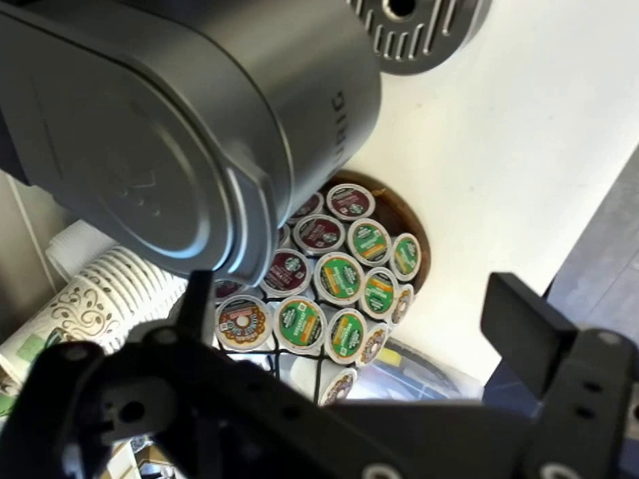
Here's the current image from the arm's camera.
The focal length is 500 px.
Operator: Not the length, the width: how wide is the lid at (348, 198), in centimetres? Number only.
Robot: 5.2
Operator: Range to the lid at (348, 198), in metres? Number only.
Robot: 0.528
